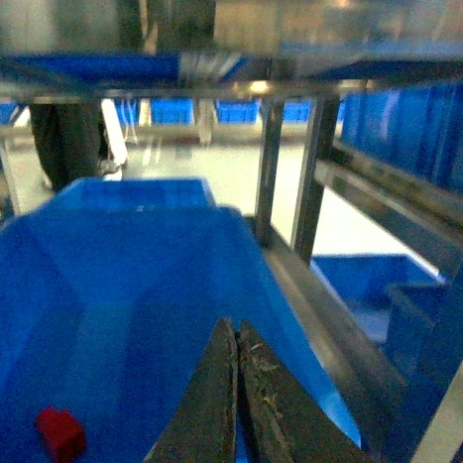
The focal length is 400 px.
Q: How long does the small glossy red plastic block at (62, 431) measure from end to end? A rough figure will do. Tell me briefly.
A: Looks like 58 millimeters.
